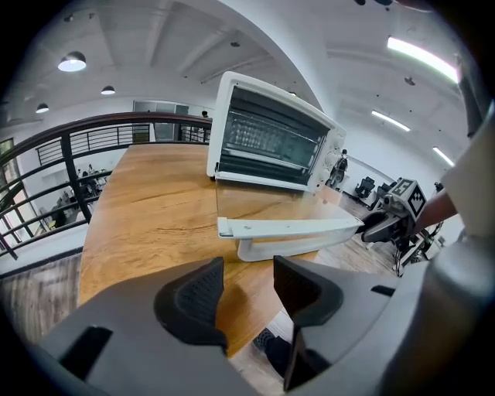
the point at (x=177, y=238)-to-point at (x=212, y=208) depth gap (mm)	75
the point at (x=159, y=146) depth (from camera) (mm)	602
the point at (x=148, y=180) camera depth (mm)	252
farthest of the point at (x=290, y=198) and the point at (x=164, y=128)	point at (x=164, y=128)
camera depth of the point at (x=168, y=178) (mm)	280
